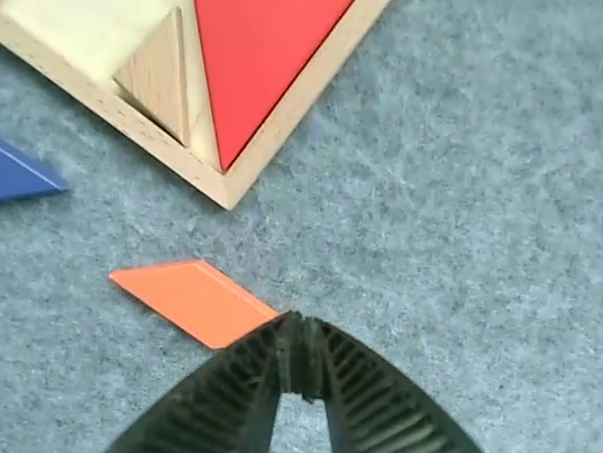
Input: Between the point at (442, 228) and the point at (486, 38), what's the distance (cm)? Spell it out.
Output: Seven centimetres.
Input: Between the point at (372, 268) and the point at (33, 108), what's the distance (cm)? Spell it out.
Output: Fourteen centimetres.
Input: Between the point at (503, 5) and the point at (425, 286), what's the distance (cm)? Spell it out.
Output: Eleven centimetres.
